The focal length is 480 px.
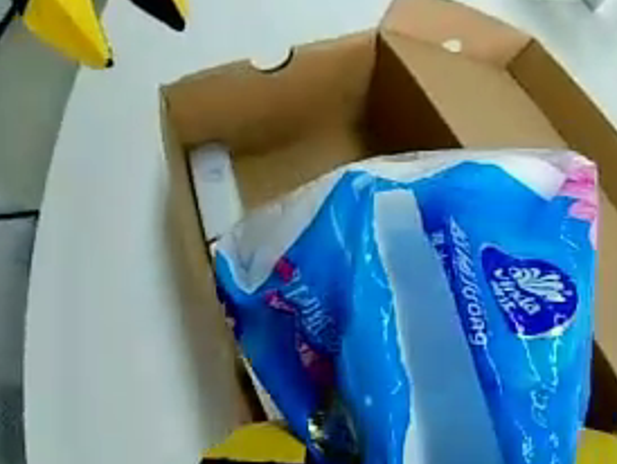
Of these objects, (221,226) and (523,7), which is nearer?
(221,226)

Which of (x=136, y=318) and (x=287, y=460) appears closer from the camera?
(x=287, y=460)

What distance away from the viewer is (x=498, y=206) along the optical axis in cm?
7.8

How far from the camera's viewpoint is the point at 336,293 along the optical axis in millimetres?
85

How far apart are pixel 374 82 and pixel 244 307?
10.38 inches

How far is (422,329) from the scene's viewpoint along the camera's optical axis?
0.073 metres

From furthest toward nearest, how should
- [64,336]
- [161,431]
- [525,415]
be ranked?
1. [64,336]
2. [161,431]
3. [525,415]

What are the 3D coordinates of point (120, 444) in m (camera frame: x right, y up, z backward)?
(-0.121, -0.127, -0.256)

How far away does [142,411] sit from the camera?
26.7 centimetres

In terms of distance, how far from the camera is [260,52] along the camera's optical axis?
42.8 centimetres

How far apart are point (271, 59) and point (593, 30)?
1.243 ft

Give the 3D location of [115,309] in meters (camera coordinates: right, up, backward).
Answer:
(-0.132, -0.052, -0.302)

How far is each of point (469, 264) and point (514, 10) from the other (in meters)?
0.516

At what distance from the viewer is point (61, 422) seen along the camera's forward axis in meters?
0.262

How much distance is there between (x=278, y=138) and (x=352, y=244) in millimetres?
280

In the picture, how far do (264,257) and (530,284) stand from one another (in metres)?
0.056

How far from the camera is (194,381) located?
276 mm

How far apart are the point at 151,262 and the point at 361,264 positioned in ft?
0.873

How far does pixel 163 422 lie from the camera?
10.35 inches

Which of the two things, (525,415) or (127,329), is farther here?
(127,329)

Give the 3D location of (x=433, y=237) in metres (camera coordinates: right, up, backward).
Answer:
(0.021, -0.001, -0.078)

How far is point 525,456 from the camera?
61 millimetres

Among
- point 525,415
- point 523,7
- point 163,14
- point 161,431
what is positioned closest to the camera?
point 525,415
